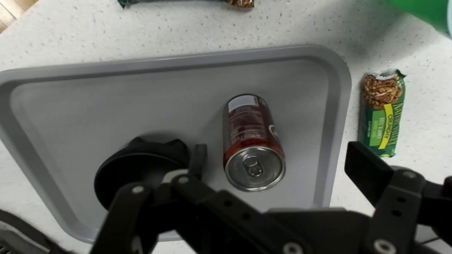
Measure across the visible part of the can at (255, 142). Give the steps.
Actual span: about 5.3 cm
Edge pixels: (223, 143), (280, 142)
Span in the image = sqrt((280 - 223)^2 + (143 - 142)^2) = 57 px
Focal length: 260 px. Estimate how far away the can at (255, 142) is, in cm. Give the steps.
Depth = focal length * actual span / span in the image = 260 * 5.3 / 57 = 24.2 cm
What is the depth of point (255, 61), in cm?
27.9
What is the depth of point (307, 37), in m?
0.272
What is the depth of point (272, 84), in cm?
29.7
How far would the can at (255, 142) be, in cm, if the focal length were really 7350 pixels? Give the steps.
Depth = focal length * actual span / span in the image = 7350 * 5.3 / 57 = 683.4 cm
